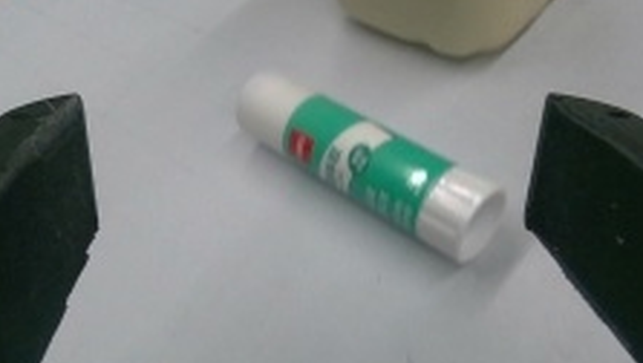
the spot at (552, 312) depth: 18 cm
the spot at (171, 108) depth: 26 cm
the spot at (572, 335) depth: 17 cm
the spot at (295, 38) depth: 27 cm
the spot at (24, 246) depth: 8 cm
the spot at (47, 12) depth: 33 cm
